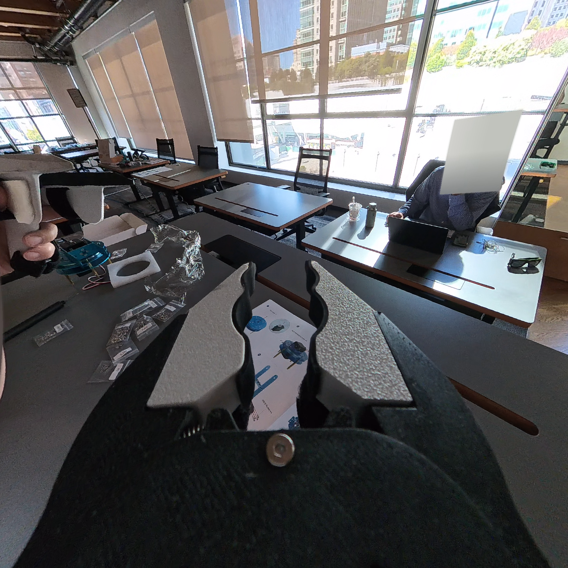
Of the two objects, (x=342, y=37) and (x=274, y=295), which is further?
(x=342, y=37)

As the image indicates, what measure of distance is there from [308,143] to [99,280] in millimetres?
3999

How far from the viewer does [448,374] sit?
14.25 inches

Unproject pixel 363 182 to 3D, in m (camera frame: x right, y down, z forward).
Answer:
(1.154, -1.486, 3.475)

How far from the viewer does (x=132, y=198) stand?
497.0 centimetres

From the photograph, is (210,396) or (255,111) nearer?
(210,396)

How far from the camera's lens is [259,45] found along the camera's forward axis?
346.5 centimetres

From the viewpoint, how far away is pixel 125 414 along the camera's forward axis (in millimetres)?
60

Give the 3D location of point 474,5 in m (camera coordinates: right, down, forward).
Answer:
(1.661, -2.423, 2.076)

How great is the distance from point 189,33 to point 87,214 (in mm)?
5591

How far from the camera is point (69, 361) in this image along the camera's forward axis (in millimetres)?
431

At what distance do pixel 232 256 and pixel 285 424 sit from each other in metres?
0.480

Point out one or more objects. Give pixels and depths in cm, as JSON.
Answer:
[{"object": "oval cut-out", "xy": [133, 268], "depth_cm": 67.1}]

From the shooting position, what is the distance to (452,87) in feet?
7.942

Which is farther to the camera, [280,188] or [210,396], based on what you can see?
[280,188]

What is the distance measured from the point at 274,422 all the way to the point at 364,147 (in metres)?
3.786

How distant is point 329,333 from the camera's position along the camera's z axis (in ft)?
0.277

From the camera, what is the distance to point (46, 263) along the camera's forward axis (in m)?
0.283
